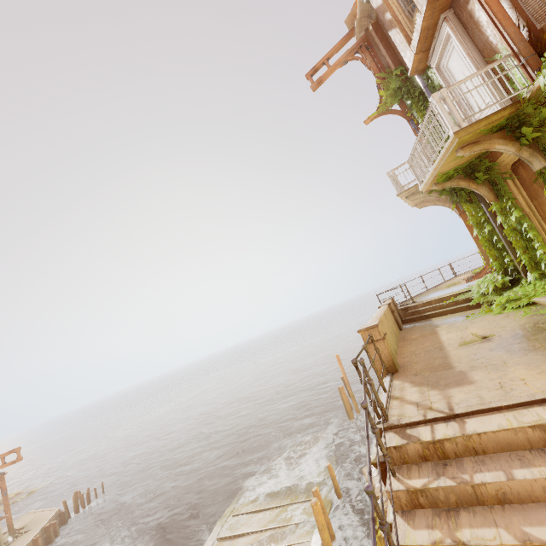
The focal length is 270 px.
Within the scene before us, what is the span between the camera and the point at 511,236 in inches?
327

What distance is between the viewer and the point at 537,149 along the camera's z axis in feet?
20.3

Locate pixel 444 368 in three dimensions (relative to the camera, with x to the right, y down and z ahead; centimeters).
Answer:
(349, 194, 557)

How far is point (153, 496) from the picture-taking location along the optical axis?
25.5 meters

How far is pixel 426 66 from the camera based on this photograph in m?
9.41

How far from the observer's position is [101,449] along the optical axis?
58219 mm

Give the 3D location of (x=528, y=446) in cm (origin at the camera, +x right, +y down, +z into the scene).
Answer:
(292, 198, 312)

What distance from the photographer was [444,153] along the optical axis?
22.9 feet

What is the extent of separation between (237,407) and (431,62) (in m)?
49.7

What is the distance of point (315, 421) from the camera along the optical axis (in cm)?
2800

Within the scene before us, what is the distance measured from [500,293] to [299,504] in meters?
14.8

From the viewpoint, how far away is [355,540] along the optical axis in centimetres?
1252

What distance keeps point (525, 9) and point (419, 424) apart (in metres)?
8.34

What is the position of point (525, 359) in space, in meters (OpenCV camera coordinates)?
(4.23, 1.45, 4.56)

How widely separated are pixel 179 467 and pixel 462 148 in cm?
3694

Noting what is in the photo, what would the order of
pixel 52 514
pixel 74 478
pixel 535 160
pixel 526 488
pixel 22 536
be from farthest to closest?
pixel 74 478 → pixel 52 514 → pixel 22 536 → pixel 535 160 → pixel 526 488

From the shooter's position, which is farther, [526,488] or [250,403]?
[250,403]

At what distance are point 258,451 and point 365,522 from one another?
49.1 ft

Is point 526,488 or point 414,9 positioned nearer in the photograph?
point 526,488

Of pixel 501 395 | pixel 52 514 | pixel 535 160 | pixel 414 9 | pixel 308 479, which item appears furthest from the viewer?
pixel 52 514

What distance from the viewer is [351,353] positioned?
53.6m

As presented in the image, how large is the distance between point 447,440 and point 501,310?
661 centimetres

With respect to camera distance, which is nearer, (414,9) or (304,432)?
(414,9)
